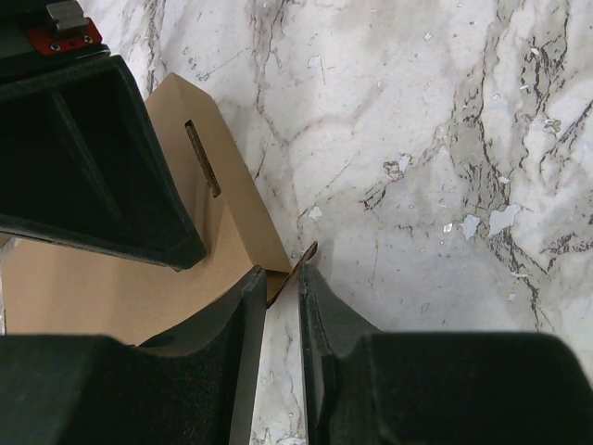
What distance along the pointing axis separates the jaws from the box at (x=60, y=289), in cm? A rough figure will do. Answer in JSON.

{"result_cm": 3}

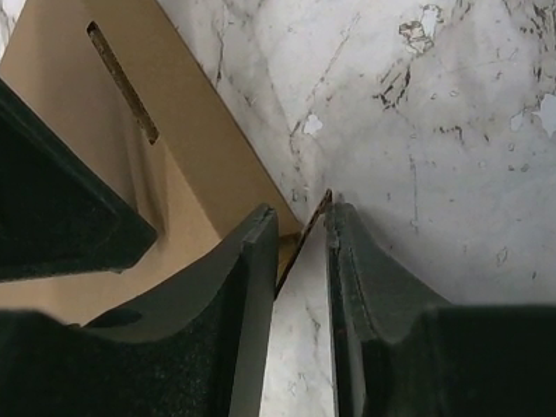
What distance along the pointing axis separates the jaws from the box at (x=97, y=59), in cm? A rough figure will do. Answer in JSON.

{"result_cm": 5}

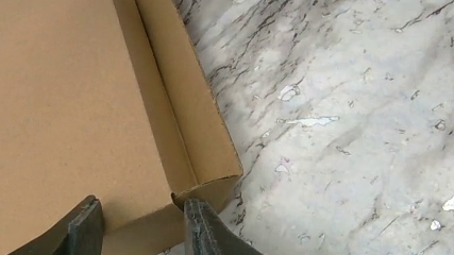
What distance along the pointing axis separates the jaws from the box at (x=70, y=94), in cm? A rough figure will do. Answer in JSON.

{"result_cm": 6}

